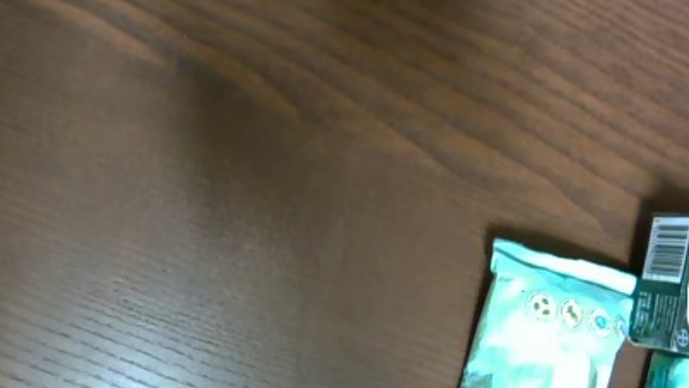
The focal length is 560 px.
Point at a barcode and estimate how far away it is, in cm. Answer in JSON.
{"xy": [669, 236], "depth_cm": 26.0}
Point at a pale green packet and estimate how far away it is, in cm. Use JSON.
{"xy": [559, 301], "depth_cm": 24.5}
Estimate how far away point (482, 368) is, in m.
0.256
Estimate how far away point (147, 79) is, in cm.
24.6
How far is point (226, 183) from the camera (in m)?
0.253
